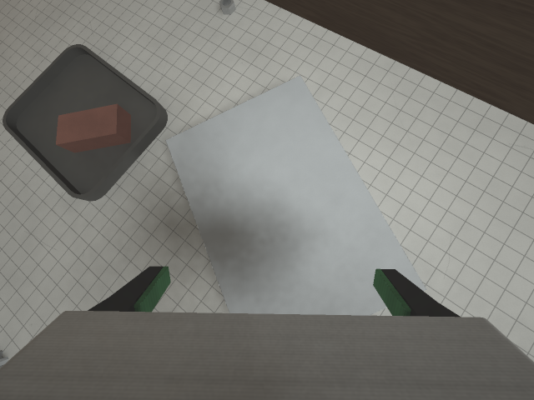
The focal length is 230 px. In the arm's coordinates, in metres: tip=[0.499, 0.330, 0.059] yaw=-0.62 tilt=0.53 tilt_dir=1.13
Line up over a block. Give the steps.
Block: pixel (93, 128)
Going straight down, the gripper lands at: (281, 264)
Error right in the picture: about -0.192 m
Error up in the picture: about 0.131 m
Picture right, in the arm's axes = (cos(yaw), sin(yaw)) = (cos(-0.62), sin(-0.62)) = (0.814, -0.581)
Picture up, in the arm's axes = (-sin(yaw), cos(yaw)) = (0.581, 0.814)
Move = error right * picture right + error up * picture up = -0.192 * (0.814, -0.581) + 0.131 * (0.581, 0.814) = (-0.080, 0.218) m
Target = tip + move = (0.499, 0.330) + (-0.080, 0.218) = (0.419, 0.548) m
Distance to move = sqrt((-0.080)^2 + 0.218^2) = 0.232 m
Lined up before the move (within 0.02 m)? 0.232 >= 0.02, so no
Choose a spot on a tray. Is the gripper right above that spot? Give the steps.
Tray: pixel (78, 92)
Going straight down, the gripper lands at: (281, 264)
Error right in the picture: about -0.244 m
Error up in the picture: about 0.192 m
Picture right, in the arm's axes = (cos(yaw), sin(yaw)) = (cos(-0.62), sin(-0.62)) = (0.814, -0.581)
Picture up, in the arm's axes = (-sin(yaw), cos(yaw)) = (0.581, 0.814)
Move = error right * picture right + error up * picture up = -0.244 * (0.814, -0.581) + 0.192 * (0.581, 0.814) = (-0.087, 0.298) m
Target = tip + move = (0.499, 0.330) + (-0.087, 0.298) = (0.412, 0.628) m
Distance to move = sqrt((-0.087)^2 + 0.298^2) = 0.310 m
Lined up (within 0.02 m)? 0.310 >= 0.02, so no
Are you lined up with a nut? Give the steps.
Nut: pixel (227, 7)
Going straight down, the gripper lands at: (281, 264)
Error right in the picture: about -0.063 m
Error up in the picture: about 0.287 m
Picture right, in the arm's axes = (cos(yaw), sin(yaw)) = (cos(-0.62), sin(-0.62)) = (0.814, -0.581)
Picture up, in the arm's axes = (-sin(yaw), cos(yaw)) = (0.581, 0.814)
Move = error right * picture right + error up * picture up = -0.063 * (0.814, -0.581) + 0.287 * (0.581, 0.814) = (0.115, 0.270) m
Target = tip + move = (0.499, 0.330) + (0.115, 0.270) = (0.614, 0.600) m
Distance to move = sqrt(0.115^2 + 0.270^2) = 0.293 m
Lined up (within 0.02 m)? 0.293 >= 0.02, so no
